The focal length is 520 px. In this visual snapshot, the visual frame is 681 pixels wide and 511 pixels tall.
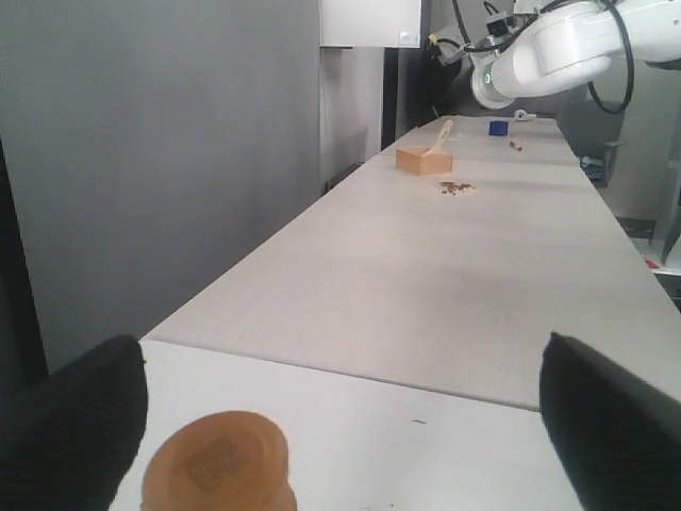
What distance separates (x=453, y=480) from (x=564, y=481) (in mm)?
88

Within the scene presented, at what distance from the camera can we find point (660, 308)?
0.720 metres

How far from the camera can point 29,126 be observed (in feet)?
2.835

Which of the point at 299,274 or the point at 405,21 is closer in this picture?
the point at 299,274

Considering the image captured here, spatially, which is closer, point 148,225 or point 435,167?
point 148,225

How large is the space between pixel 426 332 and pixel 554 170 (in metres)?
1.047

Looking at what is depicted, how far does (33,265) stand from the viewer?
0.925 metres

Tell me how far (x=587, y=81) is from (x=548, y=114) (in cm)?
243.8

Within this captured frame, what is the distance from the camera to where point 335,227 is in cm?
106.8

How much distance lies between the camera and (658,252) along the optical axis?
2.158m

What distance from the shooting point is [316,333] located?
0.668 metres

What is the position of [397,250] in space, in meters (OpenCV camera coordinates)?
(0.105, 0.033, 0.938)

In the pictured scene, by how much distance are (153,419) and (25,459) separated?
48.4cm

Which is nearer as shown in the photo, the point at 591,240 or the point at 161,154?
the point at 591,240

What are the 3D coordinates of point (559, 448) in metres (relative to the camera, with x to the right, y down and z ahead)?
(0.047, 0.046, 0.113)

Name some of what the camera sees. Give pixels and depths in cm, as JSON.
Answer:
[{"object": "orange-brown cap", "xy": [218, 463], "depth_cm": 14.2}]

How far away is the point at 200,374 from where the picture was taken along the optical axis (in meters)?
0.588

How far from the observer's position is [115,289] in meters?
1.088
